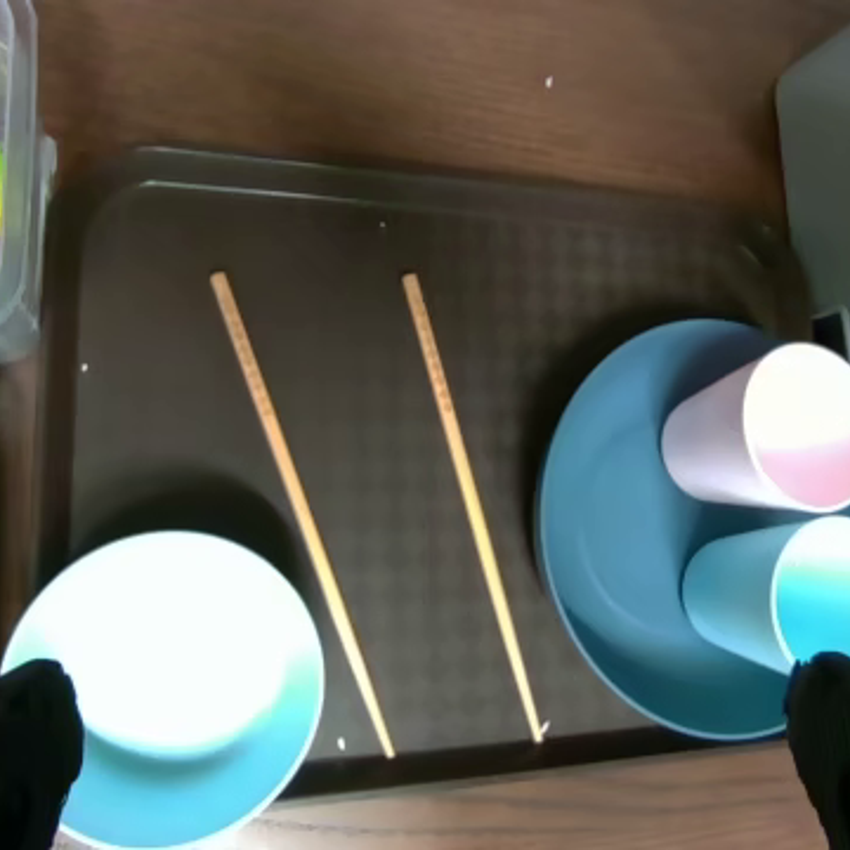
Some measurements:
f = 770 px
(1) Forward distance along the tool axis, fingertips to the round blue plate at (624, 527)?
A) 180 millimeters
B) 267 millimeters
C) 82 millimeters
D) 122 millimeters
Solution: B
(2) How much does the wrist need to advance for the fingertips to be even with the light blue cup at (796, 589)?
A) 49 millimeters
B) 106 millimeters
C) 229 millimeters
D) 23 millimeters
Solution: C
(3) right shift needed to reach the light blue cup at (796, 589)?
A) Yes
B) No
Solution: A
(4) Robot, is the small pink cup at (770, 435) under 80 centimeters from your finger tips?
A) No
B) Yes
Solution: B
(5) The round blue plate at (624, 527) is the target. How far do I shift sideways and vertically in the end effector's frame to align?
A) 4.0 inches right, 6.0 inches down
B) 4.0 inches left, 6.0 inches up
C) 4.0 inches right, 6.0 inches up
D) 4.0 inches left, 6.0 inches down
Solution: A
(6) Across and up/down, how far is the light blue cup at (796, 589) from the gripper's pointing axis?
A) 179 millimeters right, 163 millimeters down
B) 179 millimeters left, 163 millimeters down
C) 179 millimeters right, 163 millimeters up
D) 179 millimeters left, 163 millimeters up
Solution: A
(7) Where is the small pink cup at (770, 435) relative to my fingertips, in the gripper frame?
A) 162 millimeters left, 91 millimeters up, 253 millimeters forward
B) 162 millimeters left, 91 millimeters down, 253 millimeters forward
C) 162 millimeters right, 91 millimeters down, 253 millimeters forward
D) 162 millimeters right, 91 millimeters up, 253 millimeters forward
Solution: C
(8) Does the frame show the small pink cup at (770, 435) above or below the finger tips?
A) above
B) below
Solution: A
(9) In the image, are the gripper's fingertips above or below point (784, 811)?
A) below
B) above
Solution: B
